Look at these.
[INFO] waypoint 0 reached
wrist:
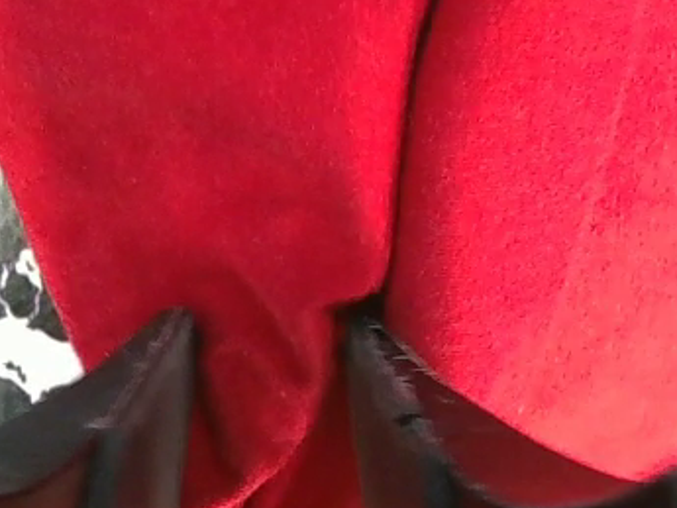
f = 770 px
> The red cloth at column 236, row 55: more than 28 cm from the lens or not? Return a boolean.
false
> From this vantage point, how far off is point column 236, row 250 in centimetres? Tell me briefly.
The camera depth at point column 236, row 250 is 13.2 cm.
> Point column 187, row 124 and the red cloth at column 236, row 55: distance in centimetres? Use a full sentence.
The actual distance between point column 187, row 124 and the red cloth at column 236, row 55 is close to 1.4 cm.
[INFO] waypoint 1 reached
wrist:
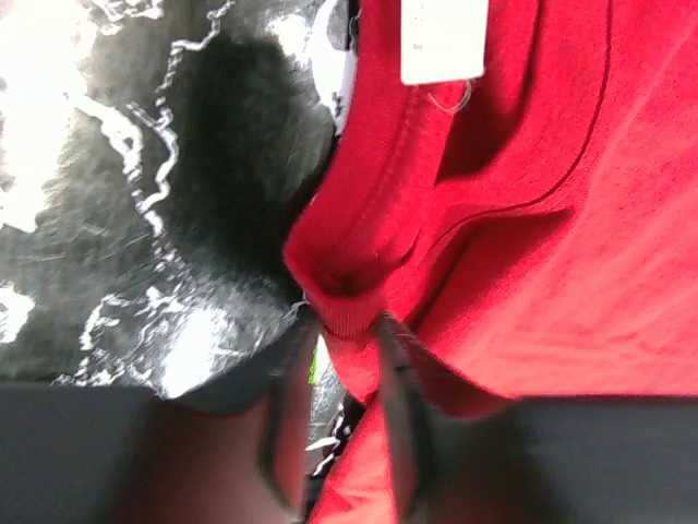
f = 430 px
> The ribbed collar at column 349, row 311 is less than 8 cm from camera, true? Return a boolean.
false
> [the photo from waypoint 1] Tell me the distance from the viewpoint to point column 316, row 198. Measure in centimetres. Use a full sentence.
The picture puts point column 316, row 198 at a depth of 12.0 cm.
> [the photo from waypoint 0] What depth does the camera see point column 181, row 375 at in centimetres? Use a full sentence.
From the look of it, point column 181, row 375 is 12.7 cm from the camera.
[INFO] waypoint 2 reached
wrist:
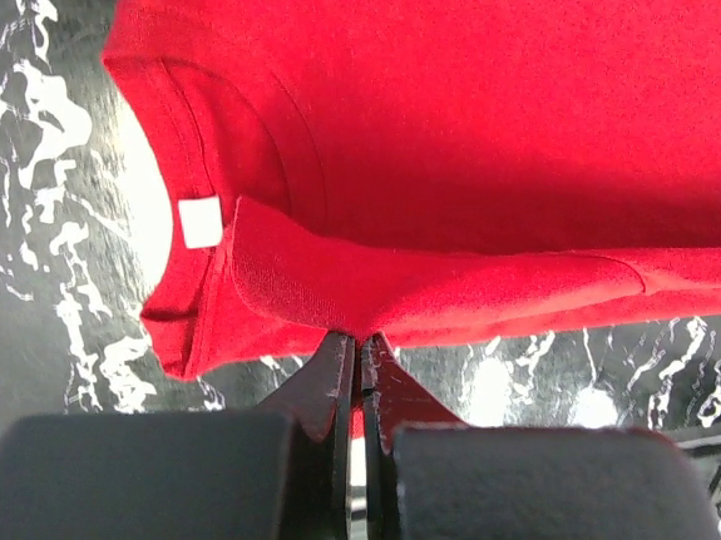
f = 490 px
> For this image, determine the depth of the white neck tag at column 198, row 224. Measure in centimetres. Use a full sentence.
From the look of it, the white neck tag at column 198, row 224 is 26.1 cm from the camera.
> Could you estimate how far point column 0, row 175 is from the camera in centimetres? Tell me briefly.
The camera depth at point column 0, row 175 is 24.1 cm.
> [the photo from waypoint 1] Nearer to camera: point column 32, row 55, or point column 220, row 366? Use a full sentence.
In the depth comparison of point column 32, row 55 and point column 220, row 366, the closer one is point column 32, row 55.
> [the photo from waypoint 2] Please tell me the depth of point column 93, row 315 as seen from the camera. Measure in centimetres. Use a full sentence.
The range from the camera to point column 93, row 315 is 28.3 cm.
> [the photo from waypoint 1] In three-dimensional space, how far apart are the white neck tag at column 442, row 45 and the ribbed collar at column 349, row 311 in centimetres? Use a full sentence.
The segment joining the white neck tag at column 442, row 45 and the ribbed collar at column 349, row 311 has a length of 7.7 cm.
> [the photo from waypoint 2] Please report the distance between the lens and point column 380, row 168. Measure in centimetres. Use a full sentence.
Relative to the camera, point column 380, row 168 sits at a depth of 27.2 cm.
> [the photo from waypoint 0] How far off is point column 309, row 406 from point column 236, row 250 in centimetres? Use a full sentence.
Measured point to point, point column 236, row 250 and point column 309, row 406 are 3.1 cm apart.
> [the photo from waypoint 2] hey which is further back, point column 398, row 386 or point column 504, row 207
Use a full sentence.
In terms of distance to the camera, between point column 398, row 386 and point column 504, row 207 the larger belongs to point column 504, row 207.
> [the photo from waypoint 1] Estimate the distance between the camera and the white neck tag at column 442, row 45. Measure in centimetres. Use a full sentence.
The white neck tag at column 442, row 45 is at a depth of 9.3 cm.
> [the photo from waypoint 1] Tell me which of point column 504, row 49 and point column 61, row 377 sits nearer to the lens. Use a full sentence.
Measured from the camera, the closer of point column 504, row 49 and point column 61, row 377 is point column 504, row 49.
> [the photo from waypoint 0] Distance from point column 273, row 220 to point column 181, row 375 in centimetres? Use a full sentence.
The real-world distance between point column 181, row 375 and point column 273, row 220 is approximately 3.0 cm.
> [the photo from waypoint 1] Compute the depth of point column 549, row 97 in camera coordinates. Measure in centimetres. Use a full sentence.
Along the camera's viewing axis, point column 549, row 97 is 11.8 cm out.
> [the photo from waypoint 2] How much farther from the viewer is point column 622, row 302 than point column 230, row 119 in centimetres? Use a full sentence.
Seen from the camera, point column 622, row 302 lies further off than point column 230, row 119 by about 9.3 cm.
